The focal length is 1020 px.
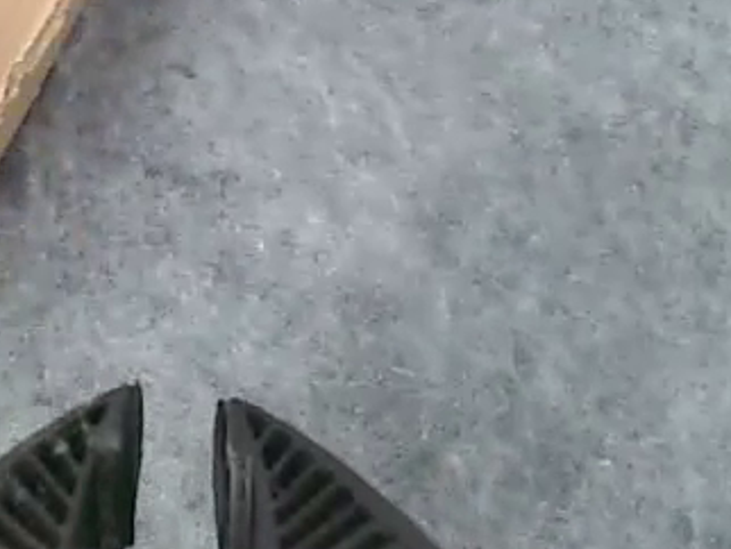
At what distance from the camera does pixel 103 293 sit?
23.1 cm

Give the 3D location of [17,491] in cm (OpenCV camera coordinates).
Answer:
(-3.8, 2.4, 10.8)

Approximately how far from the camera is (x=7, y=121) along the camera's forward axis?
0.651 feet

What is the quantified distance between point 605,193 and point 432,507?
9.6cm

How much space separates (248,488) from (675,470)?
0.174m

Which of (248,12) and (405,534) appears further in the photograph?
(248,12)

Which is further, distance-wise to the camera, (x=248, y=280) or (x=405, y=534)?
(x=248, y=280)

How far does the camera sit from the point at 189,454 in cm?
23.1

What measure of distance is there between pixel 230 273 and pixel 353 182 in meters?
0.040

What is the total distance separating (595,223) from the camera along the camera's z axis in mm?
276

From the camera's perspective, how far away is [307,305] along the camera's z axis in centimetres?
24.8

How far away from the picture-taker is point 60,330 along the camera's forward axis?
22.6 centimetres

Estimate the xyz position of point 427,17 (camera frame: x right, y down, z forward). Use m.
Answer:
(0.016, -0.069, 0.275)

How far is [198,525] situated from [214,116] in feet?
0.321

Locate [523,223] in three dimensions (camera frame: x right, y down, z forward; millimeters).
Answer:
(40, -13, 269)

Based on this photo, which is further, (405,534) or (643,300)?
(643,300)

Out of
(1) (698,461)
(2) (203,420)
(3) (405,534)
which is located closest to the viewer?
(3) (405,534)

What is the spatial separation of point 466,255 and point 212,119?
7.2 centimetres

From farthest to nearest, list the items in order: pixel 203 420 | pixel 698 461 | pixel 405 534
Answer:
pixel 698 461 > pixel 203 420 > pixel 405 534

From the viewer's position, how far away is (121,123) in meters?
0.241

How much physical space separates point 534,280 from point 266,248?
0.070 meters

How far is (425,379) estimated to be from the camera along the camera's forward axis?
0.253 metres

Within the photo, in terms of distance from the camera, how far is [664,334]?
0.904 feet
